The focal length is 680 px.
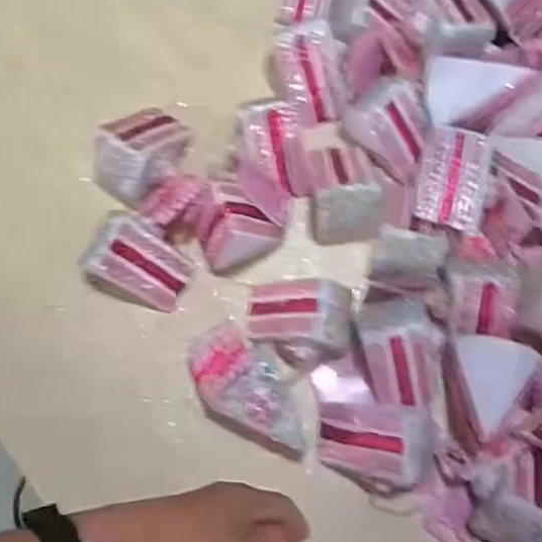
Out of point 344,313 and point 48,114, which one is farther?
point 48,114

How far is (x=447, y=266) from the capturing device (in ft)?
1.874

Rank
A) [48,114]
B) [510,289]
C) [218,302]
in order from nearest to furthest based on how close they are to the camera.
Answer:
[510,289], [218,302], [48,114]

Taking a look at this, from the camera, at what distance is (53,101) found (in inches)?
27.26

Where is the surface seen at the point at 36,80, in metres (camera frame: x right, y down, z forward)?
(-0.237, -0.193, 0.690)

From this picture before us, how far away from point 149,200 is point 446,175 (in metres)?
0.262

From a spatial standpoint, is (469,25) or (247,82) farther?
(247,82)

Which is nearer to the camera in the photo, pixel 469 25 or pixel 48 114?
pixel 469 25

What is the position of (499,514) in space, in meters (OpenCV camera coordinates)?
(0.179, 0.191, 0.537)

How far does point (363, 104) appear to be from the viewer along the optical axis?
0.632 meters

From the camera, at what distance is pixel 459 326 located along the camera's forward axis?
0.567 meters

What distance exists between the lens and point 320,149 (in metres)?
0.646

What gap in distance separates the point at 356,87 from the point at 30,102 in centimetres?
32.8

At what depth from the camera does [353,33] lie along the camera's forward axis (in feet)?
2.023

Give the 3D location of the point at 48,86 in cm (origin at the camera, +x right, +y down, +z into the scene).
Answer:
(-22.6, -18.7, 69.2)

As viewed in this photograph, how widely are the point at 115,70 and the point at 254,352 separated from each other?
0.323m

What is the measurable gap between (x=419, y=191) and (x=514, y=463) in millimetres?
236

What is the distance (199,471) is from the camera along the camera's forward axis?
1.957 feet

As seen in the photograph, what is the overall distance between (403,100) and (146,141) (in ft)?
0.752

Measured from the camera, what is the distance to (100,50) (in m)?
0.697

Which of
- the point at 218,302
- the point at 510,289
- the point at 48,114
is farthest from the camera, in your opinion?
the point at 48,114

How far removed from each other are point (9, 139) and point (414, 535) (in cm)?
53.5

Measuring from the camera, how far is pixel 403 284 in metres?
0.591
